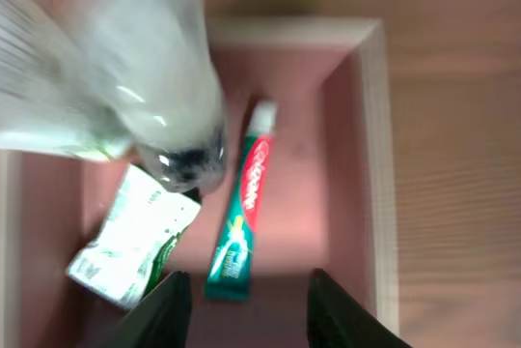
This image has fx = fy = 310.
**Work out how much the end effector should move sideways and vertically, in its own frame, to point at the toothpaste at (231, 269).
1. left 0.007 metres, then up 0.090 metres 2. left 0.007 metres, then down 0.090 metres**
2

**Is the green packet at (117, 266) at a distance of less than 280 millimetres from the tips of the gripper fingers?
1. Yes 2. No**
1

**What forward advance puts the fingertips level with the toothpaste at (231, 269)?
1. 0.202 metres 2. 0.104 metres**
2

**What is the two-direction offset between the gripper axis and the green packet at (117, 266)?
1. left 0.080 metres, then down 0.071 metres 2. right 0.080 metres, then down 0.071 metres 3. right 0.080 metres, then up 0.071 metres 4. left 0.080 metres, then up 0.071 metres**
1

